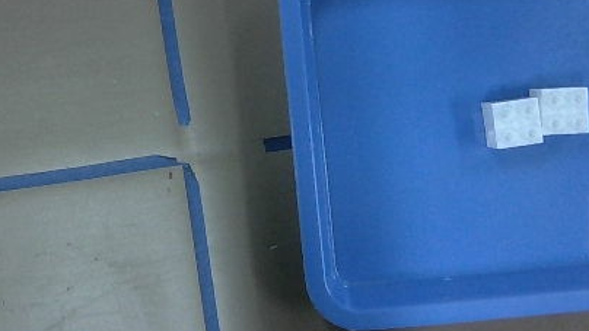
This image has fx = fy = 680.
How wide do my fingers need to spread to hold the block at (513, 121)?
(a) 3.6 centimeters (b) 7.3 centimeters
a
